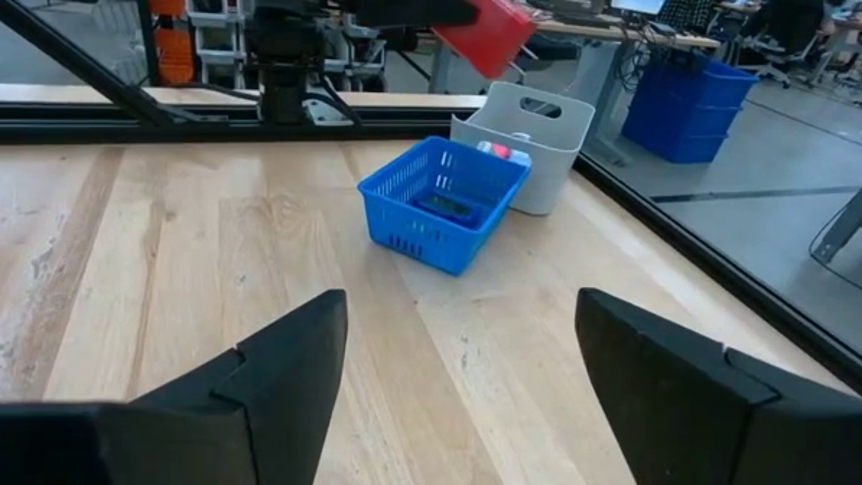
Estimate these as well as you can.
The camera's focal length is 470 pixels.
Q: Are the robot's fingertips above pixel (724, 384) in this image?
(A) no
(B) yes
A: (B)
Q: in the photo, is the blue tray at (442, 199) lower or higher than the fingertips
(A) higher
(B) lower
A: (A)
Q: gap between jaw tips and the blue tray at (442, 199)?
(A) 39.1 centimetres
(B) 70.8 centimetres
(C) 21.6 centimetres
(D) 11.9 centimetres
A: (A)
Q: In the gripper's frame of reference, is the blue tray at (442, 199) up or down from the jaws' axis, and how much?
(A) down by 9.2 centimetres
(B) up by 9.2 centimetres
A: (A)
